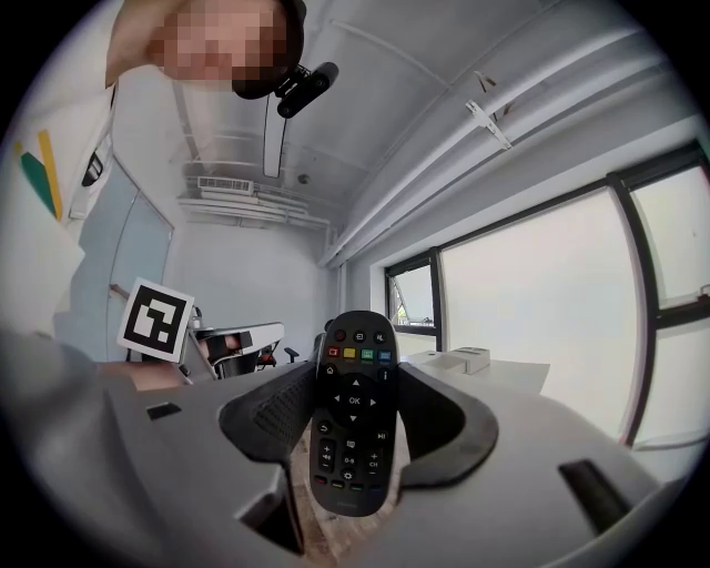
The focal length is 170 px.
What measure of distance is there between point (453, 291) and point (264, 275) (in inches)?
112.93

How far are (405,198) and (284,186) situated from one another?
7.717ft

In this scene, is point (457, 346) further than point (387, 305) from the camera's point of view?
No

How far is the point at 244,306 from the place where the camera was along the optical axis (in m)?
2.516

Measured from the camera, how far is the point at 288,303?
2.825 metres

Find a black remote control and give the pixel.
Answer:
(353, 412)

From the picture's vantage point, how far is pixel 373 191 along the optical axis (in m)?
2.237

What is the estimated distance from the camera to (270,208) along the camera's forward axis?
245.1 cm

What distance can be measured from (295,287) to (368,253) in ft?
4.821

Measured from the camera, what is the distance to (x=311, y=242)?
3164mm

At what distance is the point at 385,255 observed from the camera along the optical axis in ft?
6.753

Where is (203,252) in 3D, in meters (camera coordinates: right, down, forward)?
(-2.761, -0.529, 2.338)

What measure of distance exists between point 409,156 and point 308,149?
141.7cm

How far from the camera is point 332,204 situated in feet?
9.643

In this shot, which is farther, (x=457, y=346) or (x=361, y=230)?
(x=361, y=230)

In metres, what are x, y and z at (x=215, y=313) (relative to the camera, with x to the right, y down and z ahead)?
(-2.408, 0.534, 2.306)

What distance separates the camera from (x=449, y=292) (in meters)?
1.581

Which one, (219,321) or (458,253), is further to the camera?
(219,321)
